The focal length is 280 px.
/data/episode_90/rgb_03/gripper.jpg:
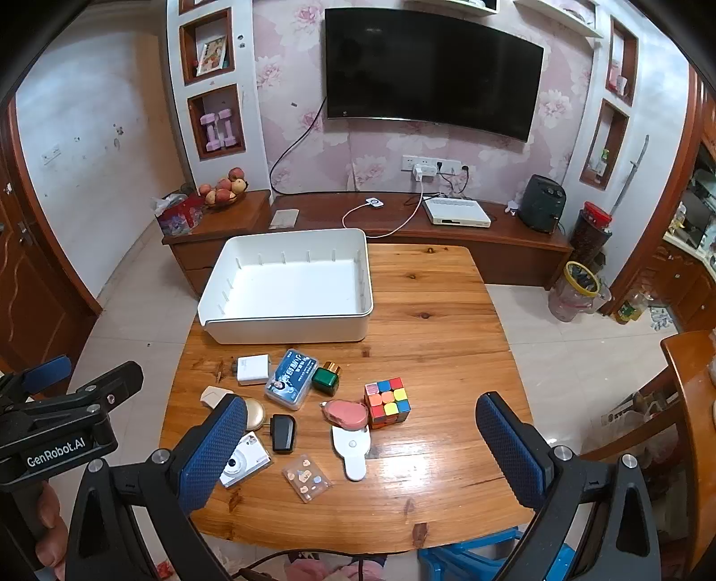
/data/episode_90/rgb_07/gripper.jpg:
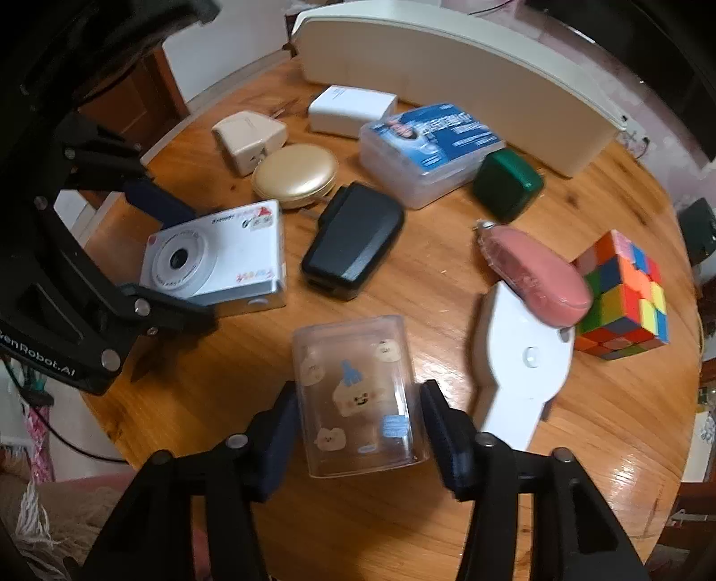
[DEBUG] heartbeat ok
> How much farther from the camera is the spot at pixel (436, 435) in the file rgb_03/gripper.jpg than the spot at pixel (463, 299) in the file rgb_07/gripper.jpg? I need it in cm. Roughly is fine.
24 cm
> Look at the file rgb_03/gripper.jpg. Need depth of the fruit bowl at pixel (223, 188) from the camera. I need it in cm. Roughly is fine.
approximately 107 cm
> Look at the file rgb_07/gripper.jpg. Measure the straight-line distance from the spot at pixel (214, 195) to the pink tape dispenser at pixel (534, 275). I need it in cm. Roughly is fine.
approximately 20 cm
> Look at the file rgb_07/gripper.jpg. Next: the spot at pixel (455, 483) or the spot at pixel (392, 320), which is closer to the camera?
the spot at pixel (455, 483)
